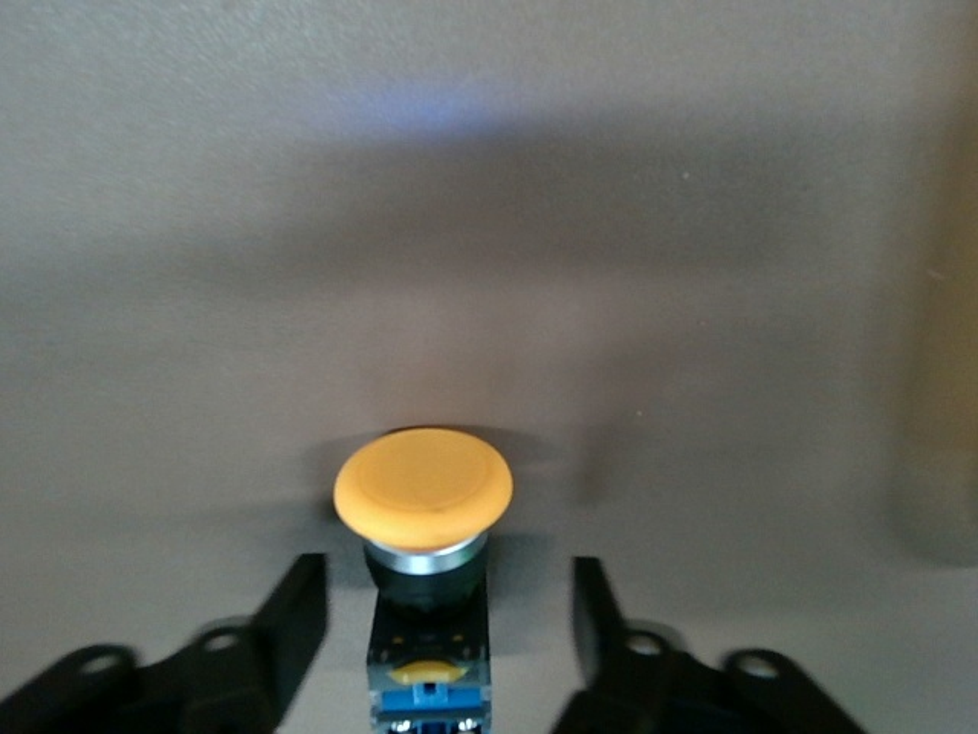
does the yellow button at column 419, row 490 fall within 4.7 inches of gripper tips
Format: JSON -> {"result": true}
